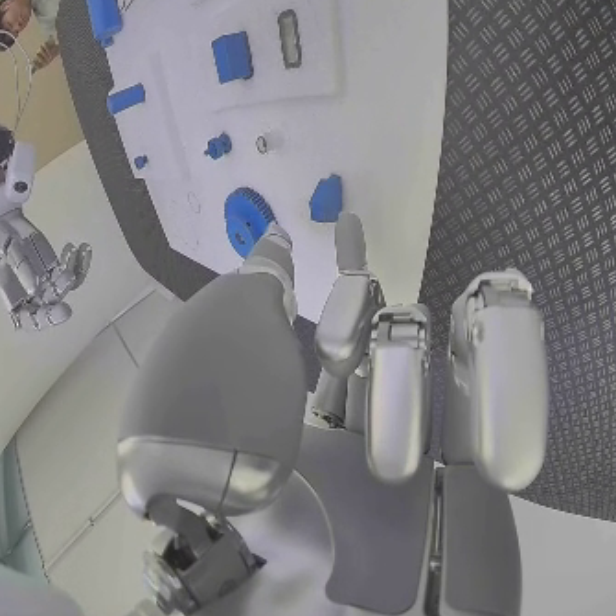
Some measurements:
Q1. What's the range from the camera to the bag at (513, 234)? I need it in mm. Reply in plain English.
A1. No bag in view, so I can't say.

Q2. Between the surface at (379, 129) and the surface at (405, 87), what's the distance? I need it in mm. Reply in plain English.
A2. They're about 22 millimeters apart.

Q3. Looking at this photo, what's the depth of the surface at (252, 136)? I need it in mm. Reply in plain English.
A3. It's about 155 millimeters away.

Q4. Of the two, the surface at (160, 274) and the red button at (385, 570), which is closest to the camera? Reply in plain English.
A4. I can't answer that: there isn't a red button in the photo.

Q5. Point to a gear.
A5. (247, 221)

